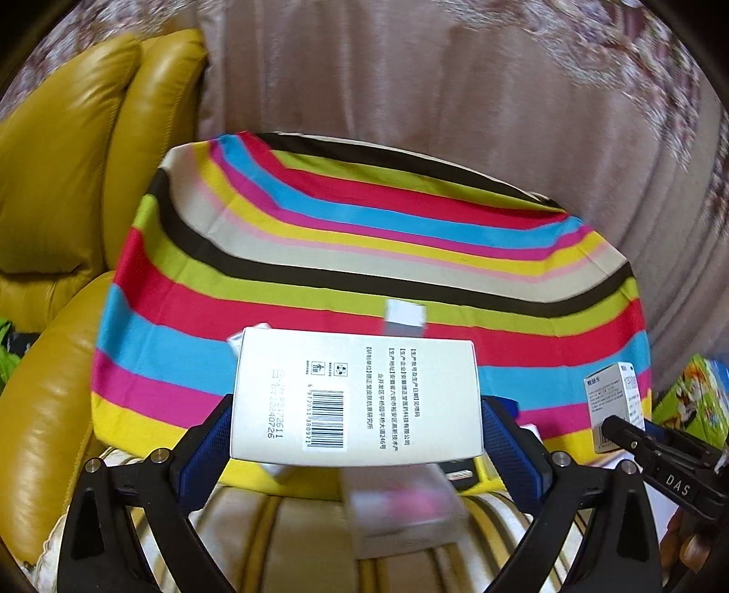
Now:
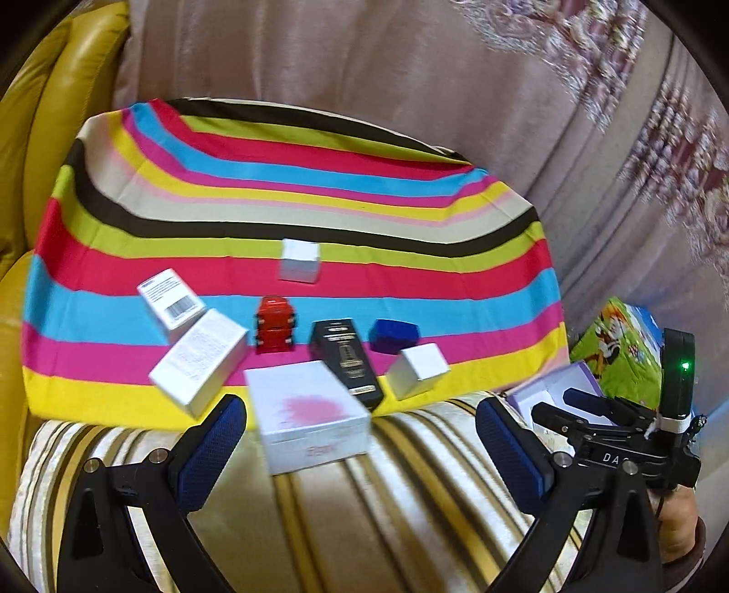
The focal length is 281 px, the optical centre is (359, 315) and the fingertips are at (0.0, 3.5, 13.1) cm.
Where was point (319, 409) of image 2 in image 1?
[412, 496]
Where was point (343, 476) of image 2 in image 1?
[428, 565]
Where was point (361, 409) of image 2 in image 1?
[454, 496]
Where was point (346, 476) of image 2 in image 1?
[432, 565]
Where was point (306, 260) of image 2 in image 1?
[412, 325]
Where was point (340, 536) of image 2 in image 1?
out of view
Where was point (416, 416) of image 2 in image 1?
[505, 502]
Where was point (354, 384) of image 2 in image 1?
[451, 468]
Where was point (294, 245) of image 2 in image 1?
[398, 306]
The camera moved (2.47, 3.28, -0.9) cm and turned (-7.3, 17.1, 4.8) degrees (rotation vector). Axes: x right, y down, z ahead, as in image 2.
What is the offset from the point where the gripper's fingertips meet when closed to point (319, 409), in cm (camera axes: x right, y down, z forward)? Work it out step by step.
In image 1: (412, 496)
Lens distortion: too large to triangulate
Estimated depth ≈ 16.2 cm
Right of the camera ≈ -2.4 cm
Down from the camera ≈ 5.7 cm
Offset = (right, down, depth) - fingertips = (-2.4, 5.7, 16.2) - (0.0, 3.5, 13.1) = (-2.4, 2.2, 3.1) cm
Between the fingers? no
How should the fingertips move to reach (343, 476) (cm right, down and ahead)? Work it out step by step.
In image 1: (428, 565)
Lens distortion: too large to triangulate
Estimated depth ≈ 15.0 cm
Right of the camera ≈ -1.0 cm
Down from the camera ≈ 9.8 cm
Offset = (right, down, depth) - fingertips = (-1.0, 9.8, 15.0) - (0.0, 3.5, 13.1) = (-1.0, 6.3, 1.9) cm
Between the fingers? no
